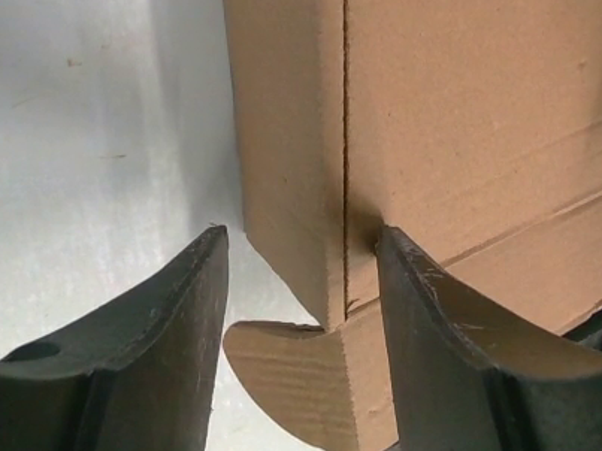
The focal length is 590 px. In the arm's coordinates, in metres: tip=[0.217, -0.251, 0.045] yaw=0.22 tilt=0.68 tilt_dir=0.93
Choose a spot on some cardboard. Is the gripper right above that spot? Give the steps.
Cardboard: at (445, 82)
Going straight down, the gripper lands at: (289, 229)
Offset right in the image ≈ 0.029 m
Offset up in the image ≈ 0.039 m
Image right, in the arm's axes = (cos(yaw), sin(yaw)) = (cos(0.22), sin(0.22)) = (0.976, 0.218)
Image up, in the arm's axes = (-sin(yaw), cos(yaw)) = (-0.218, 0.976)
Move = offset right * image right + offset up * image up = 0.029 * (0.976, 0.218) + 0.039 * (-0.218, 0.976) = (0.020, 0.044) m
Goal = tip + move = (0.217, -0.251) + (0.020, 0.044) = (0.237, -0.207) m
Distance to move = sqrt(0.020^2 + 0.044^2) = 0.048 m
Lined up (within 0.02 m)? 0.048 >= 0.02, so no
